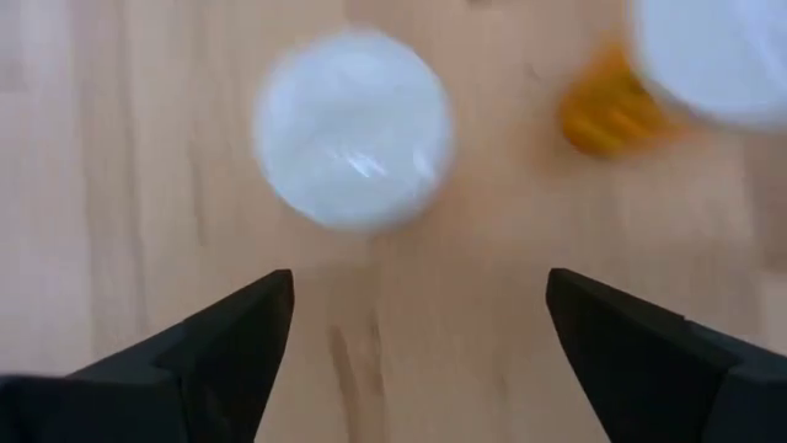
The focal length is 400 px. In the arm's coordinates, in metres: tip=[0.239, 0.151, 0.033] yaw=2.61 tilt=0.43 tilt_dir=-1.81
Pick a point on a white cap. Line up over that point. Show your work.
White cap: pixel (353, 149)
Where the gripper would land: (437, 276)
Error right in the image ~ -0.017 m
Error up in the image ~ 0.034 m
Image right, in the arm's axes = (cos(yaw), sin(yaw)) = (cos(2.61), sin(2.61)) = (-0.862, 0.507)
Image up, in the arm's axes = (-sin(yaw), cos(yaw)) = (-0.507, -0.862)
Move = error right * image right + error up * image up = -0.017 * (-0.862, 0.507) + 0.034 * (-0.507, -0.862) = (-0.003, -0.038) m
Target = tip + move = (0.239, 0.151) + (-0.003, -0.038) = (0.236, 0.113) m
Distance to move = sqrt((-0.003)**2 + (-0.038)**2) = 0.038 m
Lined up before the move (within 0.02 m)? 0.038 >= 0.02, so no
